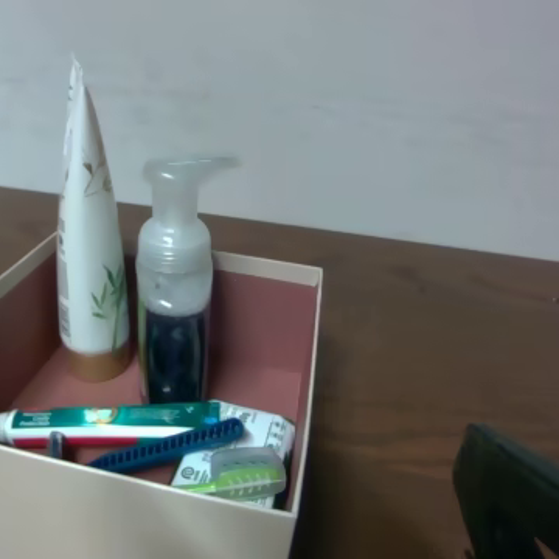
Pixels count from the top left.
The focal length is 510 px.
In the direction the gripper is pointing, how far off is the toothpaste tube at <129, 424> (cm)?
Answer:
14.5
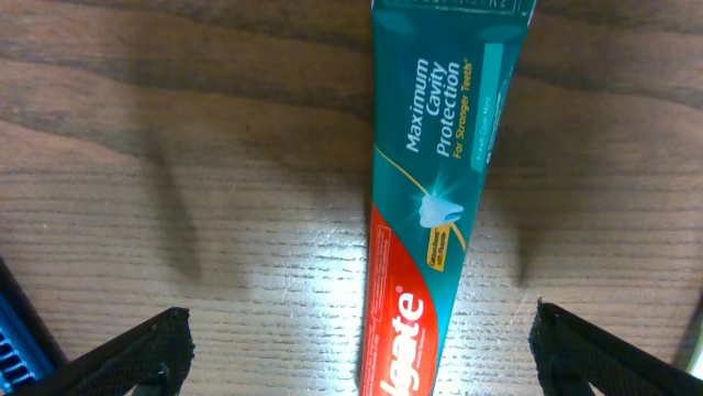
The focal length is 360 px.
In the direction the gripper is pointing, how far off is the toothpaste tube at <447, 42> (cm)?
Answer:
1.0
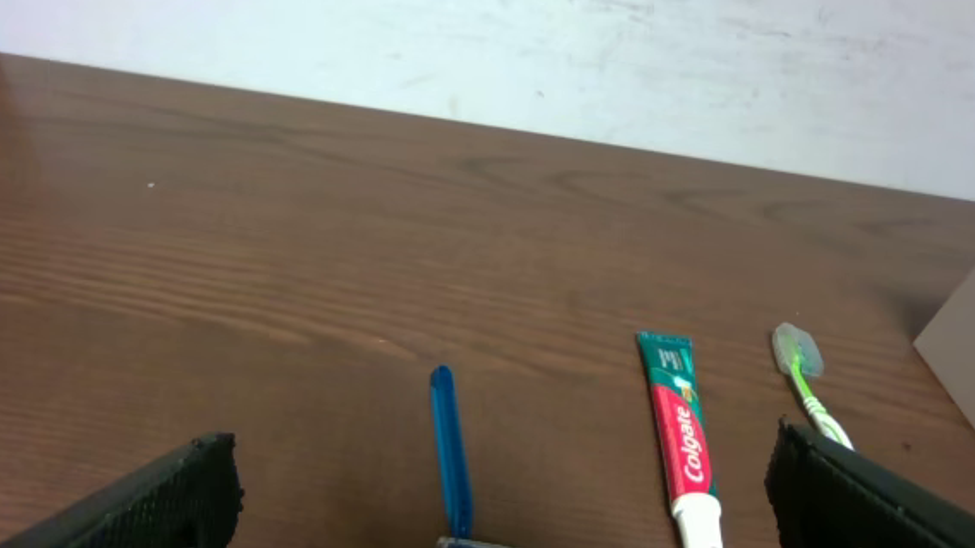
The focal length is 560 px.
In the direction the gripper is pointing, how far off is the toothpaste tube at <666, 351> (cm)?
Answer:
20.9
